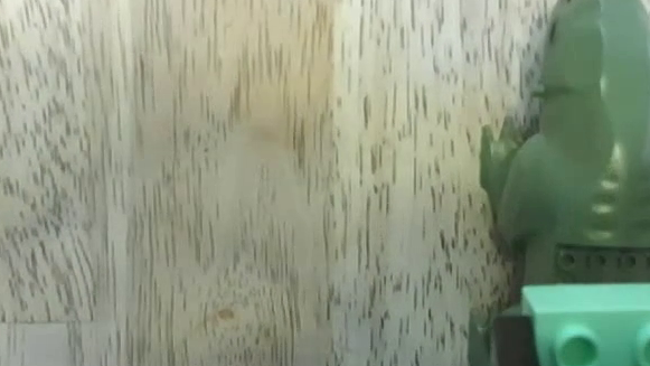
> What's the z-distance of the dark green toy dinosaur at <602, 122> from the camera?
The dark green toy dinosaur at <602, 122> sits about 7.4 inches away.
> Between the spot at pixel <50, 215> and the spot at pixel <628, 291>, which is at greater depth?
The spot at pixel <50, 215> is further.
> Give the depth of the spot at pixel <124, 226> relative to the camera.
I'd say 9.4 inches.
> what is distance of the spot at pixel <265, 264> to the camera
Roughly 9.5 inches.
> The spot at pixel <29, 124>: more than 4 inches from the lens or not? Answer yes or no.
yes
> Which one is closer up, the spot at pixel <452, 261> or the spot at pixel <558, 52>?
The spot at pixel <558, 52>, by the look of it.
> Measure how far the spot at pixel <124, 226> and the dark green toy dinosaur at <602, 122> are from each other.
The distance is about 5.2 inches.
